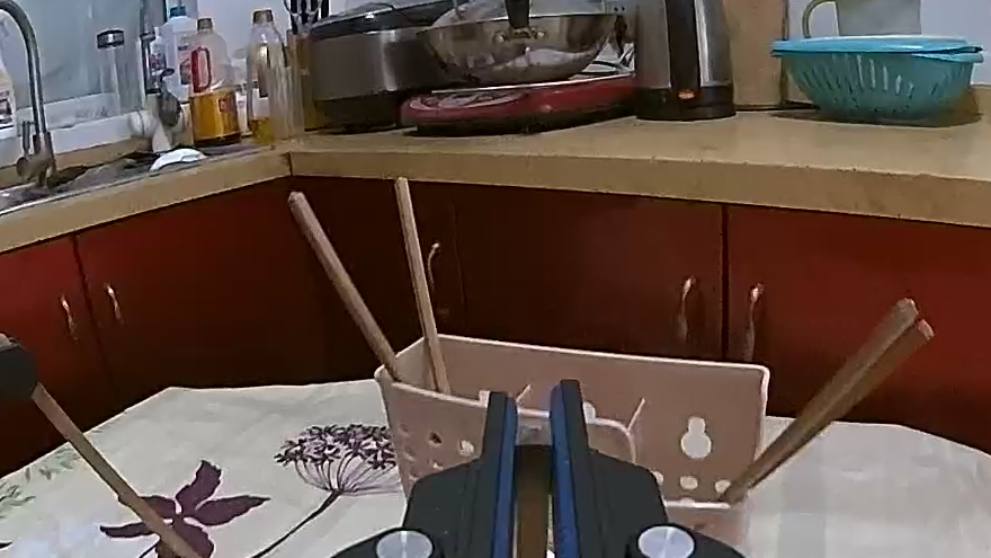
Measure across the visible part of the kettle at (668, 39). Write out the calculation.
Real size ≈ 13.3 cm
Endpoints: (635, 39), (729, 39)
Size in the image = 729 - 635 = 94 px
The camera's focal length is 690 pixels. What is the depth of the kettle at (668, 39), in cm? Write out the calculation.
Depth = focal length * real size / size in the image = 690 * 13.3 / 94 = 97.6 cm
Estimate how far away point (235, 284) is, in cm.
99.0
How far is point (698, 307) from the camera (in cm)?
66.5
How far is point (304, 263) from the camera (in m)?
1.092
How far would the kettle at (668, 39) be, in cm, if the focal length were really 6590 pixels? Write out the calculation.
Depth = focal length * real size / size in the image = 6590 * 13.3 / 94 = 932.4 cm
